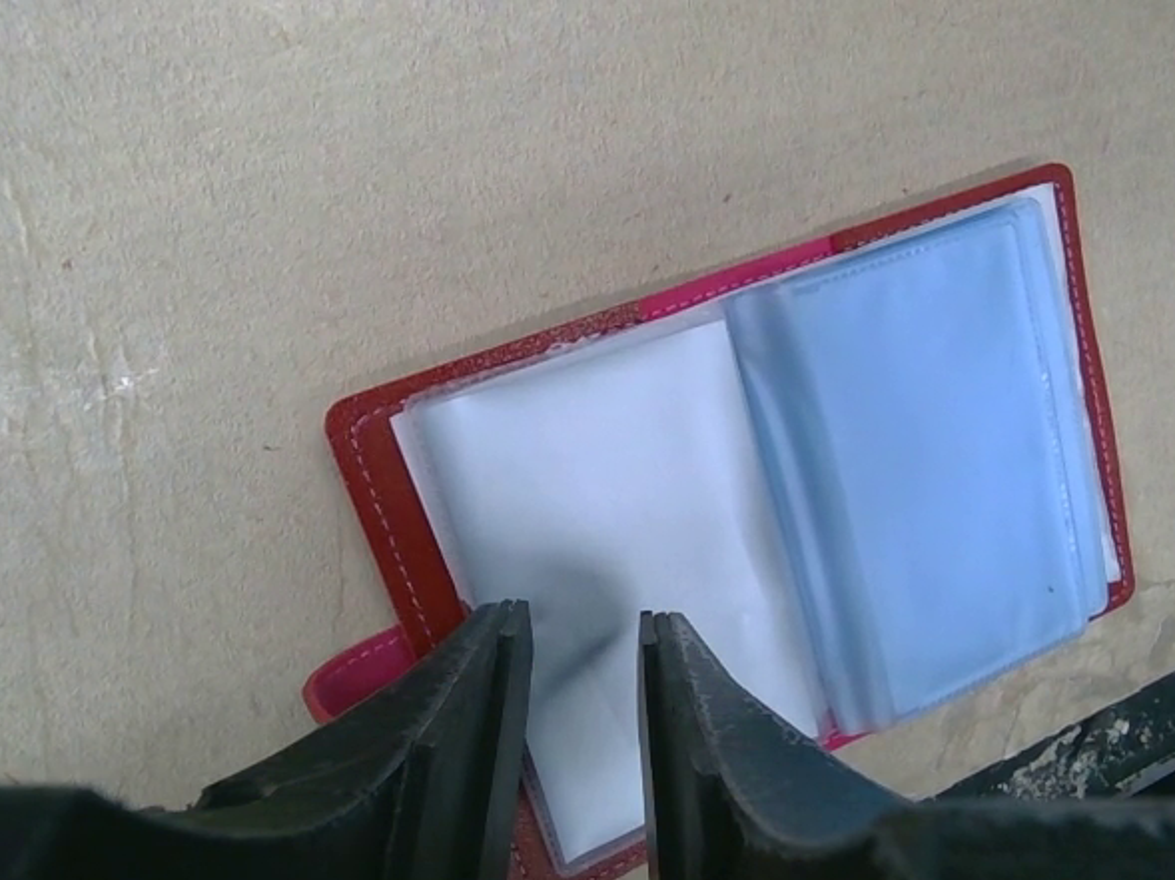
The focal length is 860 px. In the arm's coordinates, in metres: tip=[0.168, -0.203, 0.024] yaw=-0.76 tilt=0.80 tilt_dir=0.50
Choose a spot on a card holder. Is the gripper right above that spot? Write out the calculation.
Card holder: pixel (786, 453)
Where the gripper would land: (567, 614)
Gap right in the picture ≈ 0.042 m
Gap up in the picture ≈ 0.029 m
Picture right, in the arm's axes = (cos(yaw), sin(yaw)) = (cos(-0.76), sin(-0.76)) = (0.725, -0.689)
Picture up, in the arm's axes = (-sin(yaw), cos(yaw)) = (0.689, 0.725)
Move = gap right × picture right + gap up × picture up = 0.042 × (0.725, -0.689) + 0.029 × (0.689, 0.725) = (0.050, -0.008) m
New position = tip + move = (0.168, -0.203) + (0.050, -0.008) = (0.218, -0.211) m
Distance to move = √(0.050² + (-0.008)²) = 0.051 m
Lined up (within 0.02 m)? 0.051 ≥ 0.02, so no
